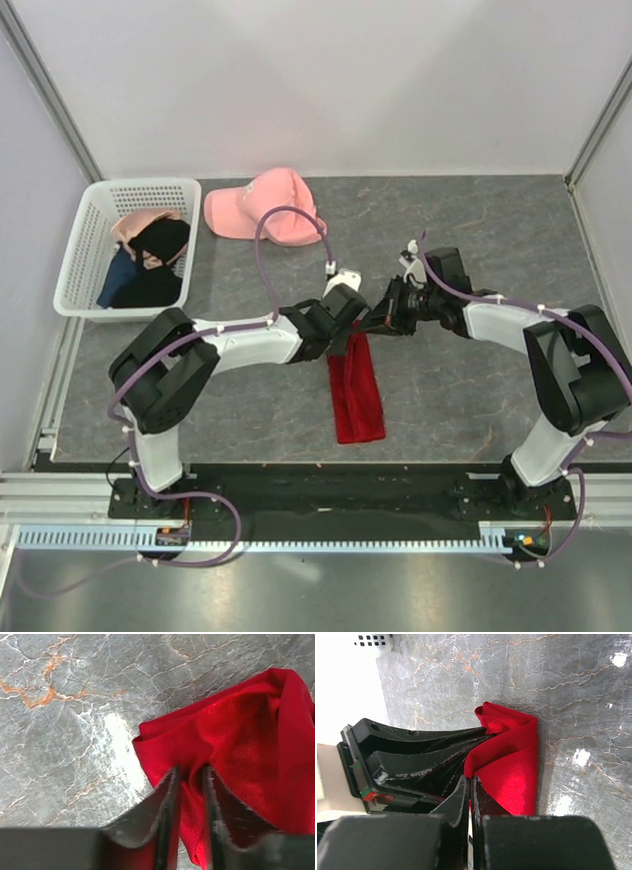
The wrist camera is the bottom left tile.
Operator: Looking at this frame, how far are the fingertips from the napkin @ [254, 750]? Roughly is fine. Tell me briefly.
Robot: approx 3 cm
